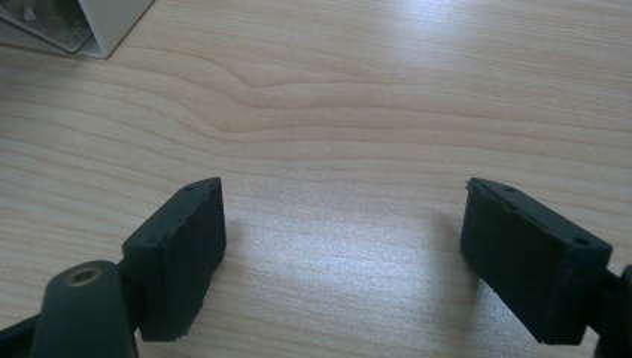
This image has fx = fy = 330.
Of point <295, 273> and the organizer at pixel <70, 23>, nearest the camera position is point <295, 273>.
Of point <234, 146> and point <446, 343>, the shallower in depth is point <446, 343>.
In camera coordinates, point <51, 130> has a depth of 130 mm.
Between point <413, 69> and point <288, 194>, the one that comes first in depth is point <288, 194>.
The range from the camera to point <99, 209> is 115 mm.
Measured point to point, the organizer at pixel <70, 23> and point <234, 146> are 91 mm apart.
